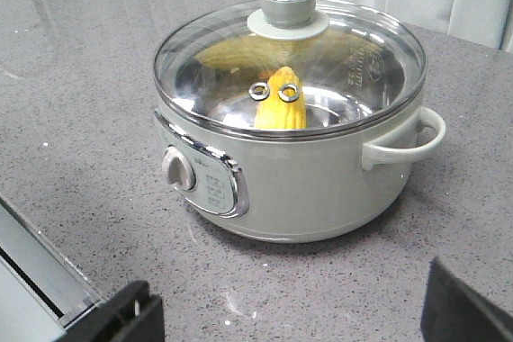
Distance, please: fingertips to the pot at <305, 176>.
approx. 22.2 centimeters
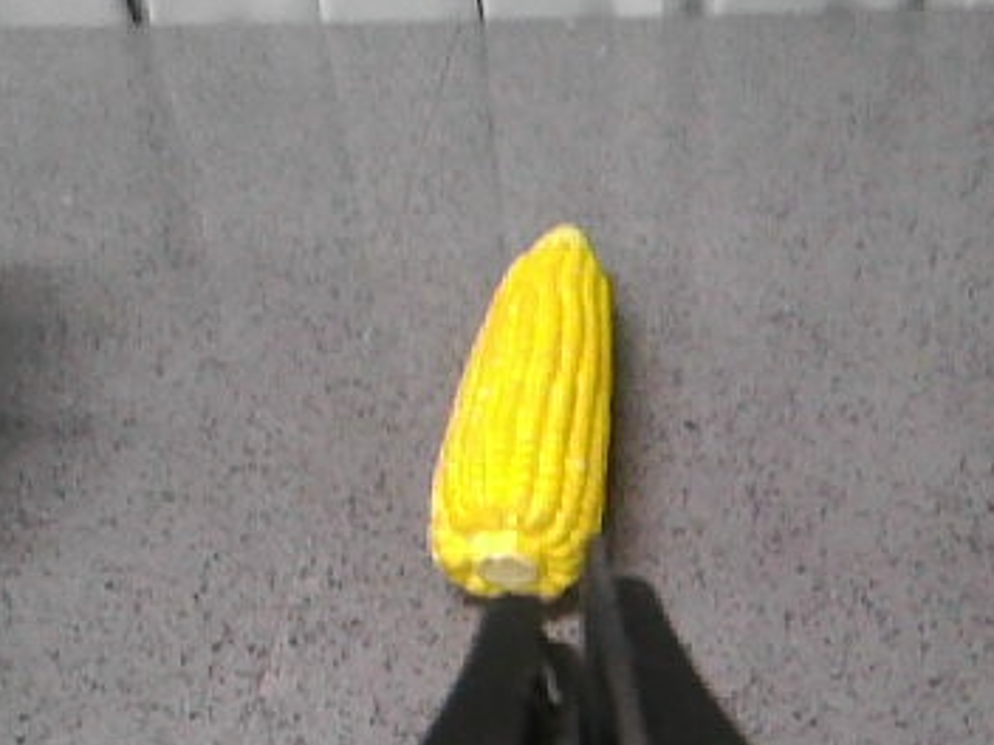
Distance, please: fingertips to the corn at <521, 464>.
approx. 28.5 centimeters
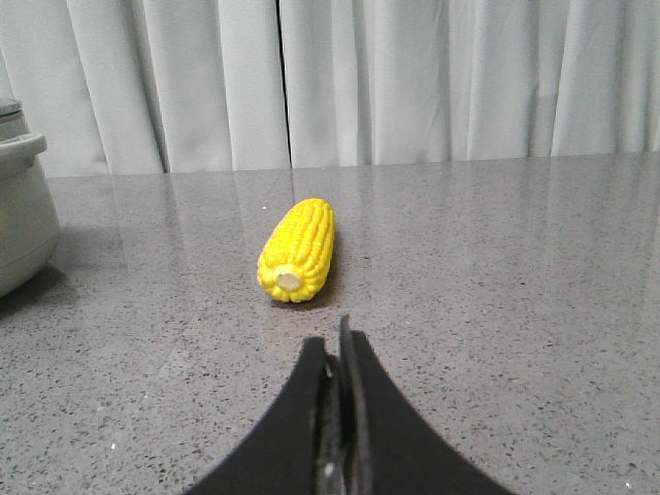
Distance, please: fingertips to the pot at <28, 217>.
approx. 35.9 centimeters
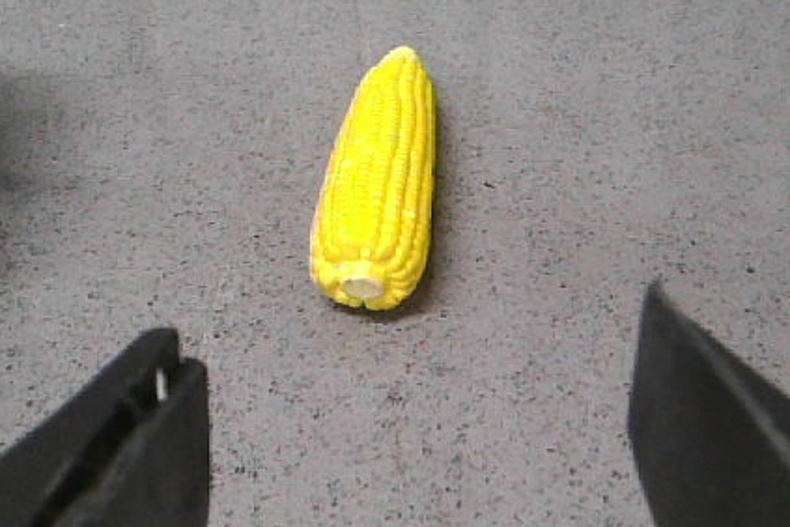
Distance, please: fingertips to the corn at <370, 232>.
approx. 26.1 centimeters
